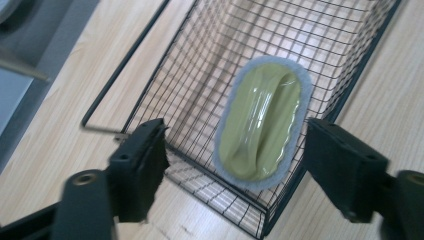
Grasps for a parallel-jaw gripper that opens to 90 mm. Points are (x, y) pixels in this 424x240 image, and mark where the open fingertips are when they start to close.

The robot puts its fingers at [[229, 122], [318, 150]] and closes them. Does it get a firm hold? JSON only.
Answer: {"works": false, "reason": "slips"}

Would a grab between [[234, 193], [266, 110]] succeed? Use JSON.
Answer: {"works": false, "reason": "finger_hits_object"}

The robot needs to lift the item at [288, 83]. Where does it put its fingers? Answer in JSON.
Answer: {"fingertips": [[215, 123], [302, 146]]}

